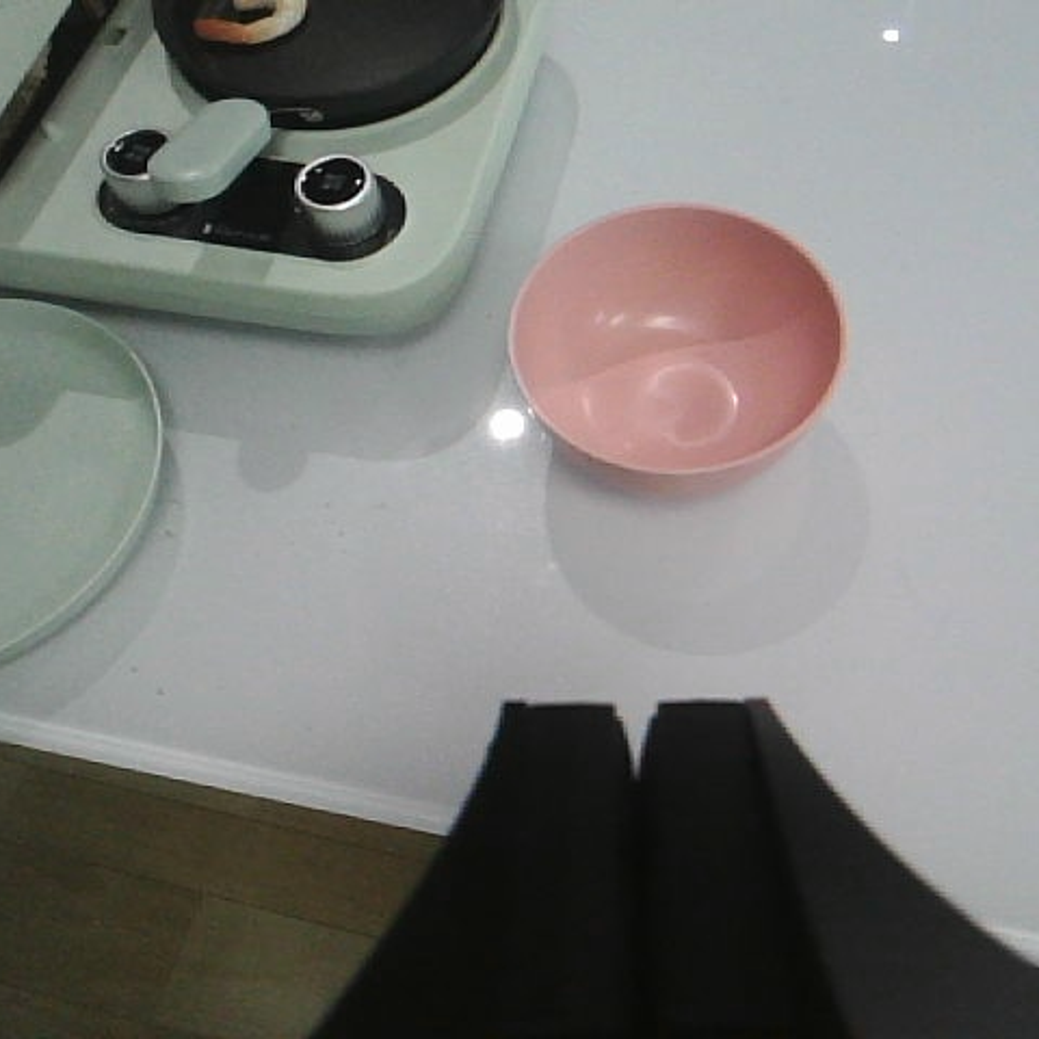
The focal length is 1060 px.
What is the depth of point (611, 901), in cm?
8.2
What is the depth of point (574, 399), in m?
0.464
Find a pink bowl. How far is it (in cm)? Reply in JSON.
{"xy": [678, 330], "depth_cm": 47.5}
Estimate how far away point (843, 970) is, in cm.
7.0
